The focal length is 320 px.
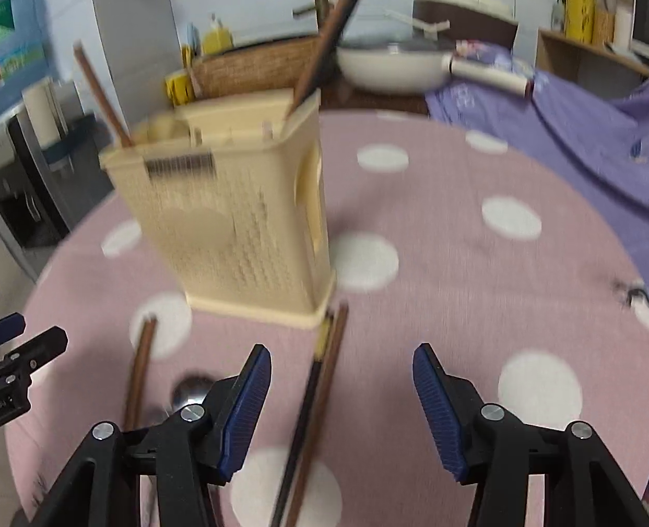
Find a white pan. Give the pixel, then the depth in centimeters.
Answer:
[392, 66], 55.9 centimeters

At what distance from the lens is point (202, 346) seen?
245 millimetres

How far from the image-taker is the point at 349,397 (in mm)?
202

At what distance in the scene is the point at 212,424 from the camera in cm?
7.5

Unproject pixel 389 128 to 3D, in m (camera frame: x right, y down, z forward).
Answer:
(0.108, -0.230, 0.503)

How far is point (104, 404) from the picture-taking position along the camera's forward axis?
21.0cm

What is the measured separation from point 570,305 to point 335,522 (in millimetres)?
252

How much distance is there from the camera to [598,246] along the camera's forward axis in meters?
0.260

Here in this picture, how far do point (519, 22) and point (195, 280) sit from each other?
122.8 centimetres

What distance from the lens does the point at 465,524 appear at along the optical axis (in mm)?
128

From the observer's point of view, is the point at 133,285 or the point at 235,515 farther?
the point at 133,285

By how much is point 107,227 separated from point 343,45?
1.972ft

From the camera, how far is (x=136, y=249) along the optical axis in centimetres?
35.4

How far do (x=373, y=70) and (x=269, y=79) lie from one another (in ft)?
0.758

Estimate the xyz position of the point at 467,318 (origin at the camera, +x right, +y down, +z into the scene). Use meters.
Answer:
(0.112, 0.043, 0.232)

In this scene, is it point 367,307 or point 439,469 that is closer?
point 439,469

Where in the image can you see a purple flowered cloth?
(627,164)

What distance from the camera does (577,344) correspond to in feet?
0.634

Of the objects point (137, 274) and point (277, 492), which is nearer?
point (277, 492)
